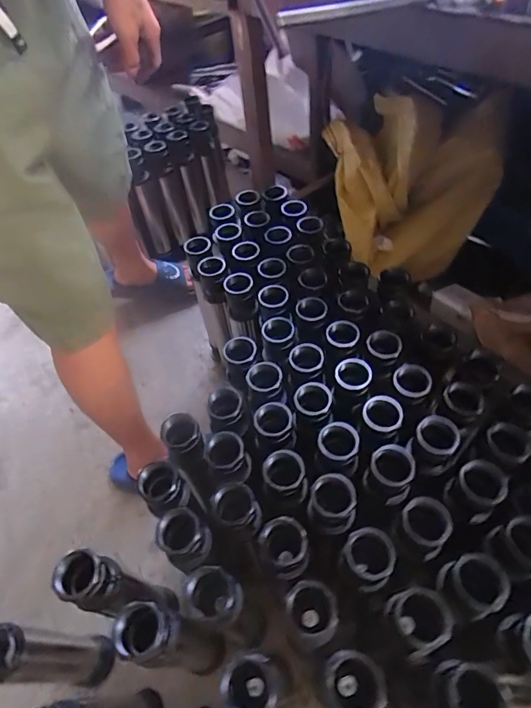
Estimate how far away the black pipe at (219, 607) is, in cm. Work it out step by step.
Edge pixels: (183, 581), (266, 632)
Real size ≈ 14.2 cm
Size in pixels = √((266 − 183)² + (632 − 581)²) = 97 px
Focal length ≈ 420 px
Depth = focal length × real size ÷ size in pixels = 420 × 14.2 ÷ 97 = 61.5 cm
